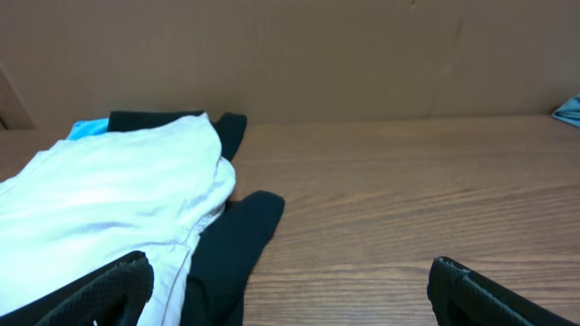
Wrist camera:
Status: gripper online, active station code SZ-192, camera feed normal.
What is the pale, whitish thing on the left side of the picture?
It looks like a piece of white cloth or clothing.
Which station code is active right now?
SZ-192
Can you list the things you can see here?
I can see white, black and bright blue fabric on a wooden surface, a bit of teal material at the right edge, a plain brown backdrop, and two dark gripper tips at the bottom.
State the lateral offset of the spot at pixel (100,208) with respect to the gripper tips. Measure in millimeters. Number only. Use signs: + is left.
190
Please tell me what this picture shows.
A robot's or hand-held gripper's dark tips point toward a wood-grain surface with a pile of light and dark fabric on the left, in front of a plain brown panel.
